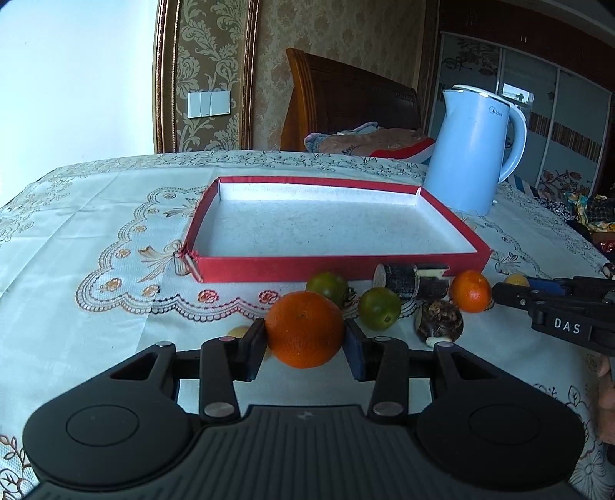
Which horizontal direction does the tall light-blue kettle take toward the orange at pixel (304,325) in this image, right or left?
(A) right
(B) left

(B) left

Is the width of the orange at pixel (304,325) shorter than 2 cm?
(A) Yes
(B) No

(B) No

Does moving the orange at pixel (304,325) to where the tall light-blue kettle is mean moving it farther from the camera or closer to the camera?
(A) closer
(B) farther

(B) farther

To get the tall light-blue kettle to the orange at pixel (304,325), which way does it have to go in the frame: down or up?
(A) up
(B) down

(B) down

